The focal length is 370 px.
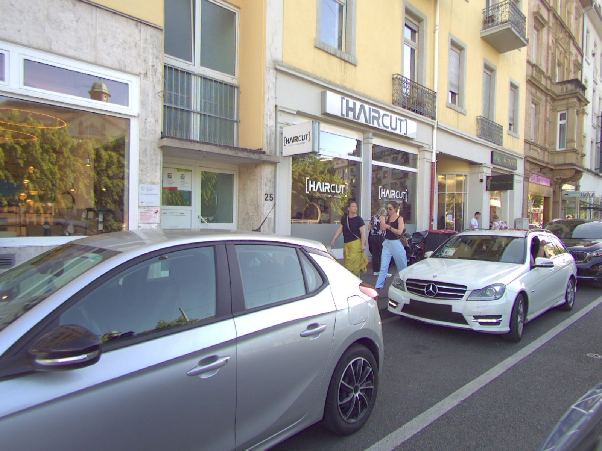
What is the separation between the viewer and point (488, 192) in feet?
51.7

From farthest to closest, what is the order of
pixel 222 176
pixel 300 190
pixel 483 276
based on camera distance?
pixel 300 190 > pixel 222 176 > pixel 483 276

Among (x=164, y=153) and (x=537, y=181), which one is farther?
(x=537, y=181)

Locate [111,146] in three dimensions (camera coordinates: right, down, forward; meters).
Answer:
(-3.72, -1.50, 7.13)

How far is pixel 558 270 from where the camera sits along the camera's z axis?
6.20 meters

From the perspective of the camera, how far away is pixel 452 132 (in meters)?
13.3

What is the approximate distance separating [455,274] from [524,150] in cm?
1635

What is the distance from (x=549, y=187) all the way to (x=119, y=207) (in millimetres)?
22403

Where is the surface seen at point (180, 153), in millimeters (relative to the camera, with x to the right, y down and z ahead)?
(-2308, -1331, 7033)

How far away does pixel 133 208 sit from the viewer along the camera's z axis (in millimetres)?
5889

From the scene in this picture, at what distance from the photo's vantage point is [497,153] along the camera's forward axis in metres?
16.0

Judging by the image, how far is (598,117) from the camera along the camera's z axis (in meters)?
29.4

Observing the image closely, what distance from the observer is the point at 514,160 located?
1723cm

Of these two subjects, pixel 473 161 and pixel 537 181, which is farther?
pixel 537 181

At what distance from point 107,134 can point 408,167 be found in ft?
28.1

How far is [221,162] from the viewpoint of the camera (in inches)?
313

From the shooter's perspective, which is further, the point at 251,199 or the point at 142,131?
the point at 251,199

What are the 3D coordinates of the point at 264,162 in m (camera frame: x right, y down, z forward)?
(-0.77, -1.24, 7.67)

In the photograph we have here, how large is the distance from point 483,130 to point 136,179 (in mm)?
13733

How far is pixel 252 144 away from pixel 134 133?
8.49ft

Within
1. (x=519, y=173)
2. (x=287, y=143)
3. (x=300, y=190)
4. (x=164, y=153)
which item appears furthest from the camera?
(x=519, y=173)

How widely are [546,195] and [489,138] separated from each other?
8.27 meters

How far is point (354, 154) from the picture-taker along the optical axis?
10.00 metres
